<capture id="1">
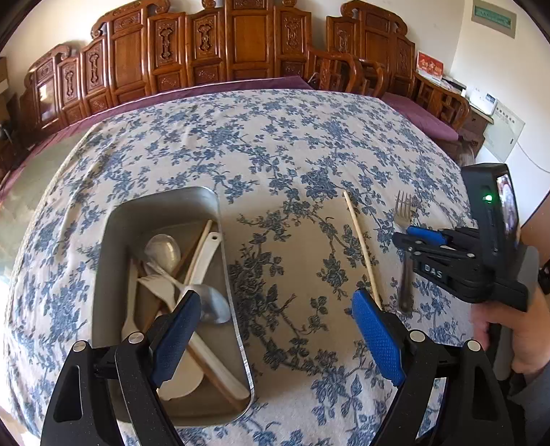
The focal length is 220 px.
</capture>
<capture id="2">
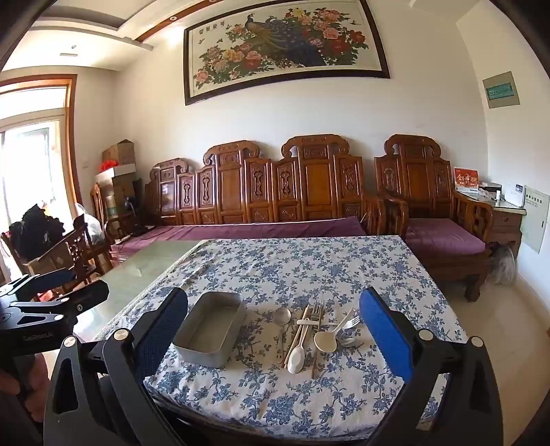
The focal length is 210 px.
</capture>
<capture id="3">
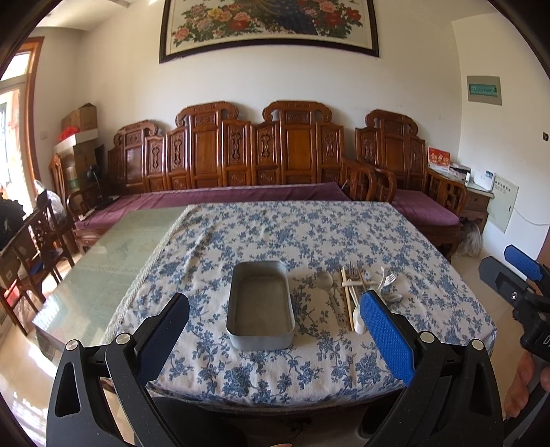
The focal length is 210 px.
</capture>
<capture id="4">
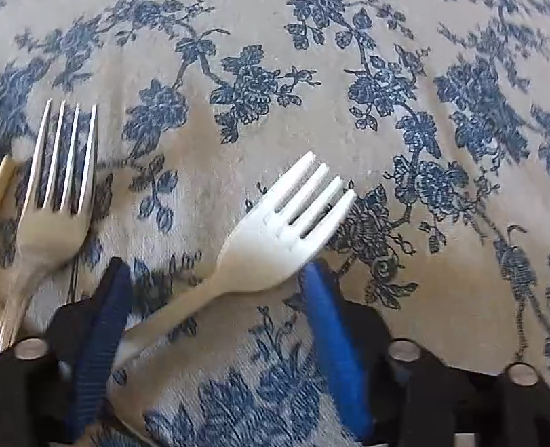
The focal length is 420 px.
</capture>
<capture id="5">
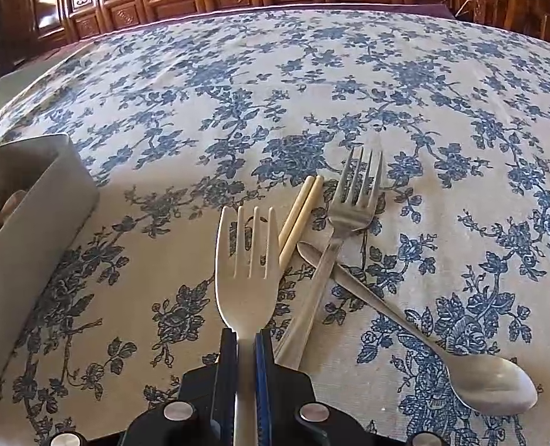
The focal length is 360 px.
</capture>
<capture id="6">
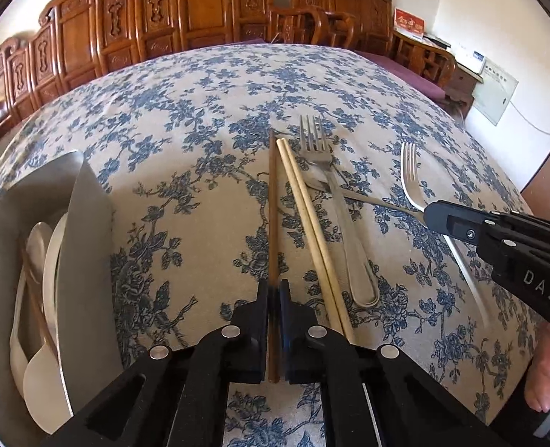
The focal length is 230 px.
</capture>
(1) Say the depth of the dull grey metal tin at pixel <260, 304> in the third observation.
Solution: Depth: 449 millimetres.
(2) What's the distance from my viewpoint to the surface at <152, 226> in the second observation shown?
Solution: Estimated at 1877 millimetres.
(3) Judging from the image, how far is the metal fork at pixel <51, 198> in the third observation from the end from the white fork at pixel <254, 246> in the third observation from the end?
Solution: About 73 millimetres, straight-line.
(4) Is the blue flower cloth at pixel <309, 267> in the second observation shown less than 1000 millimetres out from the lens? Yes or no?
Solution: yes
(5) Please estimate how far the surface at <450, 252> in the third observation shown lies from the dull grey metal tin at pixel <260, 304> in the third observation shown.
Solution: About 1470 millimetres.
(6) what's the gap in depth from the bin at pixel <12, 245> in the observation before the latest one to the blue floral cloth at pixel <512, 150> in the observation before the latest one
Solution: Around 71 millimetres, I think.
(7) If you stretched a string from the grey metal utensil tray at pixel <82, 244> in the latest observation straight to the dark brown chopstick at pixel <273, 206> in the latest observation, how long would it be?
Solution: Close to 127 millimetres.
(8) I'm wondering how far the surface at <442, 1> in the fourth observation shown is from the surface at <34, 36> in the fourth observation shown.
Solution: They're about 237 millimetres apart.
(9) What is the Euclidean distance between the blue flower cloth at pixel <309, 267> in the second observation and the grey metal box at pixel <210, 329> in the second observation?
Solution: That's roughly 394 millimetres.
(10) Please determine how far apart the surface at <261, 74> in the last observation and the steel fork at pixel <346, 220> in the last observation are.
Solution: I'd say 296 millimetres.
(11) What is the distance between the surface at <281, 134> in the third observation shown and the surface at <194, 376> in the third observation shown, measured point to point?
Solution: Best guess: 1517 millimetres.
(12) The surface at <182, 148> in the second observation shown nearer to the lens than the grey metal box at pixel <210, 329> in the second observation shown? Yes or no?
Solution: no
